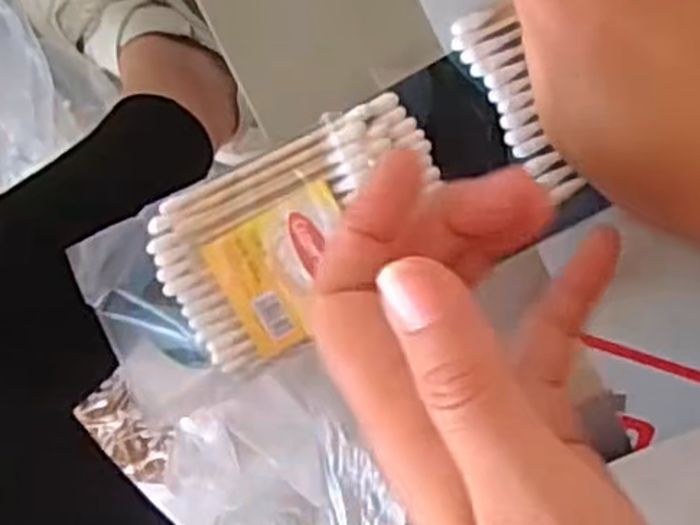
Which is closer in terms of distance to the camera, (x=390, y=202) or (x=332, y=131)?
(x=390, y=202)

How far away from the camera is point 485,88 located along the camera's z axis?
0.267 m

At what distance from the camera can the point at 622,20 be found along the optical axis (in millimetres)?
224

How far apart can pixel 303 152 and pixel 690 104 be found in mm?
107

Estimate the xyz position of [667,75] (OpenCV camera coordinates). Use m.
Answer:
(0.078, -0.046, 0.223)

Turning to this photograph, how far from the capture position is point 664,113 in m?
0.225

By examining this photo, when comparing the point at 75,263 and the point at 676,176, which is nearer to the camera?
the point at 676,176

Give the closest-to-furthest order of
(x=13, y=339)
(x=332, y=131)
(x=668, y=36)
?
(x=668, y=36) < (x=332, y=131) < (x=13, y=339)

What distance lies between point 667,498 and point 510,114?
58.8cm

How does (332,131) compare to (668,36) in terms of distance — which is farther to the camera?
(332,131)

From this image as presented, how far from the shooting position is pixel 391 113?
269 mm

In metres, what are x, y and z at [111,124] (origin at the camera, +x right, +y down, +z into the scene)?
(-0.142, -0.082, 0.539)

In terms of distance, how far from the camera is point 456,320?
0.182 metres

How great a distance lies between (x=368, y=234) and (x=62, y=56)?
1.599ft

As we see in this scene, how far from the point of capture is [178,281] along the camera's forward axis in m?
0.275

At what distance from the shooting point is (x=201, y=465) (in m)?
0.598

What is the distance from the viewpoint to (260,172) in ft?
0.889

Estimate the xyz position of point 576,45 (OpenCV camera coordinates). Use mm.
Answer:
(56, -54, 227)

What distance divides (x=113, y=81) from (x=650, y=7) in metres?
0.501

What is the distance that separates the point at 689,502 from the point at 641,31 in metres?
0.627

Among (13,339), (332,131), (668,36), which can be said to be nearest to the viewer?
(668,36)

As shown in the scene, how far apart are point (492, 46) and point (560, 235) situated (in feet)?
0.196

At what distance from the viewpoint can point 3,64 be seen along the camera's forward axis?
21.15 inches
